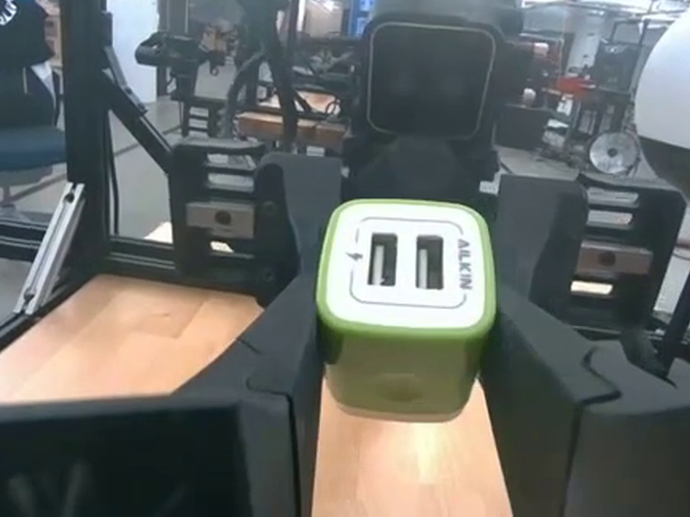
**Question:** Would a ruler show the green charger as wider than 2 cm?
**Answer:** Yes.

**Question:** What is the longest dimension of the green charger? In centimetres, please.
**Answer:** 4.7

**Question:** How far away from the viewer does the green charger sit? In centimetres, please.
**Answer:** 9.6

